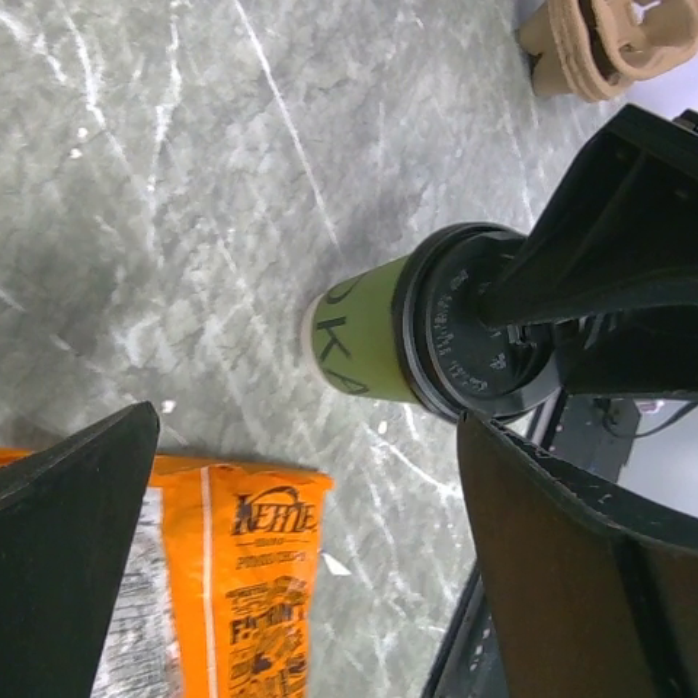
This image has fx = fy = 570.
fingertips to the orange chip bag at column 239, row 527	14.2 centimetres
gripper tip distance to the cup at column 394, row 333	9.3 centimetres
